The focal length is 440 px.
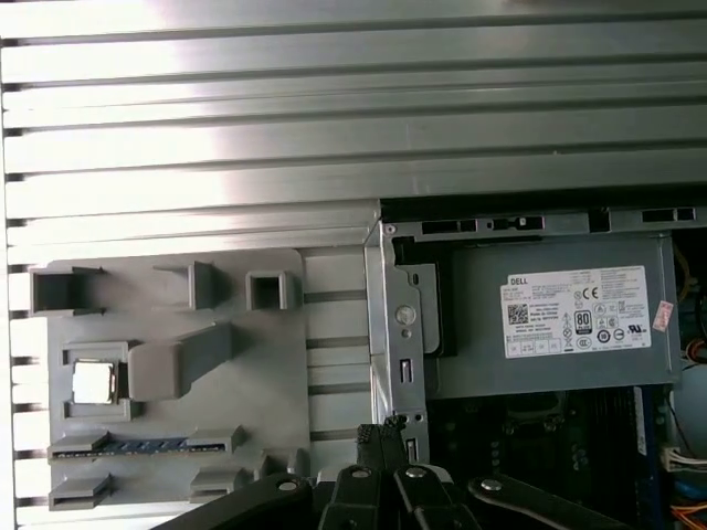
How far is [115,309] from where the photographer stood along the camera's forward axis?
1.215 ft

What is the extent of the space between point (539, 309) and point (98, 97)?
15.65 inches

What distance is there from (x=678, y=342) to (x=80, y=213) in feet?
1.46

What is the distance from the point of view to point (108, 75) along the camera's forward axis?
0.38 meters

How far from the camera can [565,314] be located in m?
0.23

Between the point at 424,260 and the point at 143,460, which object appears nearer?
the point at 424,260

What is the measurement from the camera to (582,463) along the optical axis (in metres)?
0.36

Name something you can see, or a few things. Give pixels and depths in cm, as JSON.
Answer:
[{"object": "small flat square cpu", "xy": [93, 382], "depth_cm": 35.4}, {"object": "grey plastic fixture tray", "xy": [133, 321], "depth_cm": 37.0}]

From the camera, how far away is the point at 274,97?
385 mm

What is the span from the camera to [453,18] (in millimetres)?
389

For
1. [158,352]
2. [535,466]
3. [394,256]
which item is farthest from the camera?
[535,466]

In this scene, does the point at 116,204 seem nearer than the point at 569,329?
No

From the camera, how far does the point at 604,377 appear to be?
0.23 meters

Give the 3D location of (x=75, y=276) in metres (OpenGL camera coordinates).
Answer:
(-0.236, -0.005, -0.371)

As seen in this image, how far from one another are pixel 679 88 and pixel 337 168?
0.32 meters

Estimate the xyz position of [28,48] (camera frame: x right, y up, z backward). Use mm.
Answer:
(-287, 198, -384)

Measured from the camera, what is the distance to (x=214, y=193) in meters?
0.38

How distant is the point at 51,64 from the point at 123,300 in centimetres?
22.1
